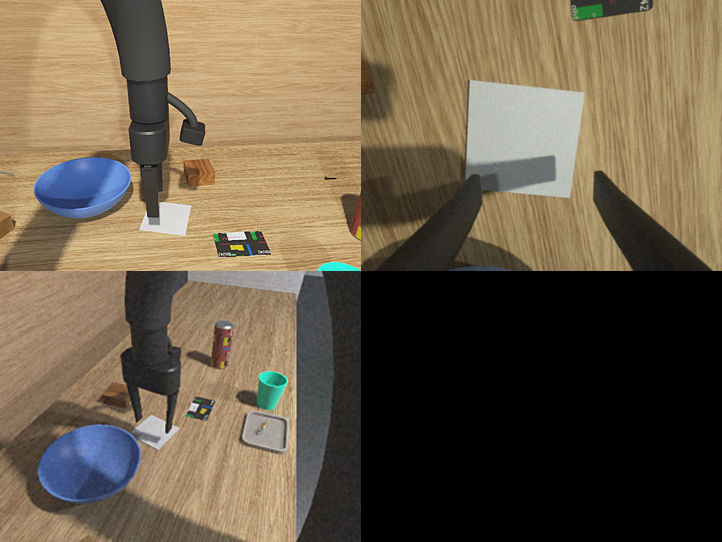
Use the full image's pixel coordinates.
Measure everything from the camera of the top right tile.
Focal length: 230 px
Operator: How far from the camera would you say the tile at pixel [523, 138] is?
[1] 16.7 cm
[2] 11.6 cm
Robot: [1]
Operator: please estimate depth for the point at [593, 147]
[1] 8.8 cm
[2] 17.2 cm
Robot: [2]
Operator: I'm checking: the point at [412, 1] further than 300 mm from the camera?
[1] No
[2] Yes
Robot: [1]
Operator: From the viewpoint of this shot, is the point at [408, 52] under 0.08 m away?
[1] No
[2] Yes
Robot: [1]
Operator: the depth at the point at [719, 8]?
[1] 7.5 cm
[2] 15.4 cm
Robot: [2]
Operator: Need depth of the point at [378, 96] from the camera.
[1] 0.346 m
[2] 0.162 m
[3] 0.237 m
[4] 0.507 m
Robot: [2]
